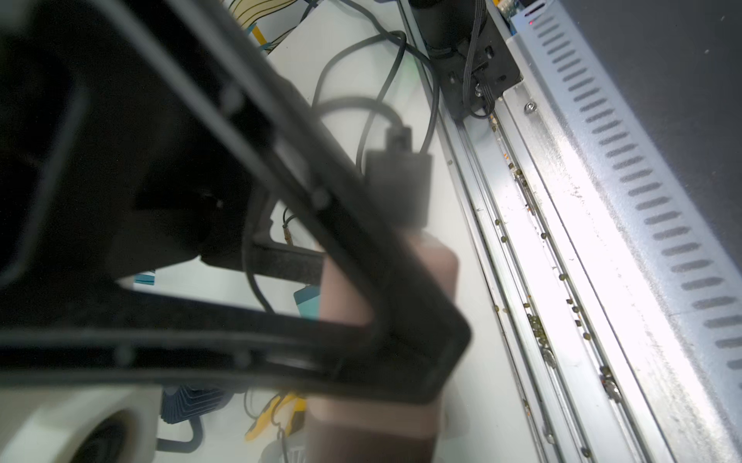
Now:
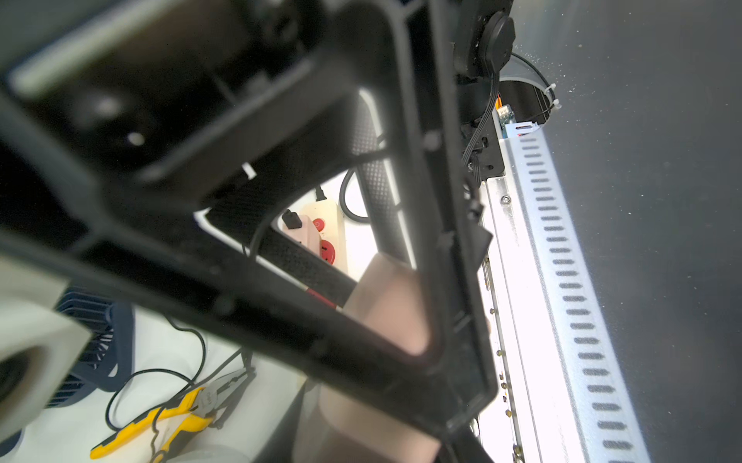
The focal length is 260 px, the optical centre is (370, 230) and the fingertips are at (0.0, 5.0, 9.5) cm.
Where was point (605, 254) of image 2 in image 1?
[676, 121]
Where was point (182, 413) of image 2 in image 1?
[292, 399]
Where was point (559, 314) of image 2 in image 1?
[627, 213]
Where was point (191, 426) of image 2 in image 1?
[300, 406]
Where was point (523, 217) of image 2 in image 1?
[556, 117]
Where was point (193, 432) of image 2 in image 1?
[303, 411]
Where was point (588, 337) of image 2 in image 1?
[673, 227]
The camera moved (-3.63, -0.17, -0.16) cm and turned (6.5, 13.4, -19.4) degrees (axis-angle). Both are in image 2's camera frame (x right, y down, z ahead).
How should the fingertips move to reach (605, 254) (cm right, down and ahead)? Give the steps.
Match in image 1: (676, 121)
Lens distortion: small
Corrected for the turn = (676, 121) rotated by (-6.5, -13.4, 19.4) degrees = (567, 246)
Disparity in x = 567 - 605 = -38 px
Pixels from centre = 567 - 370 = 197 px
Depth = (focal length · move right - pixels from centre · move ahead) / disparity = (260 · (-3.63) - 197 · (-0.16)) / (-38) = (-943.8 - (-31.52)) / (-38) = -912.28 / (-38) = 24.0 cm
Right of the camera ≈ 21.8 cm
Down from the camera ≈ 2.1 cm
From the fingertips = (right, down, depth) - fingertips = (21.8, 2.1, 24.0) - (0.0, 5.0, 9.5) = (21.8, -2.9, 14.5) cm
Would closing now pinch that exact spot? no
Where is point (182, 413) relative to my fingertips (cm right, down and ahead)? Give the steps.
Match in image 1: (292, 399)
Lens distortion: small, but non-square pixels can throw off triangulation
Estimated depth ≈ 25.1 cm
Right of the camera ≈ -18.2 cm
Down from the camera ≈ 16.7 cm
From the fingertips = (right, down, depth) - fingertips = (-18.2, 16.7, 25.1) - (0.0, 5.0, 9.5) = (-18.2, 11.7, 15.6) cm
Would closing now pinch that exact spot? no
